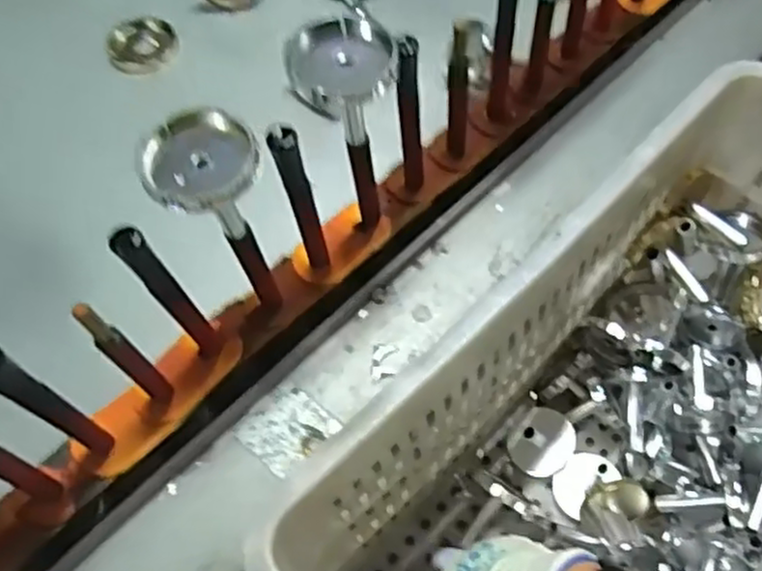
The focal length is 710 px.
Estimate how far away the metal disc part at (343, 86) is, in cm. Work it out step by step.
Edge pixels: (354, 15), (354, 145)
Physical span ~ 8.5 cm
Apparent span = 145 - 15 = 130 px
Distance from the camera = focal length * physical span / apparent span = 710 * 8.5 / 130 = 46.4 cm
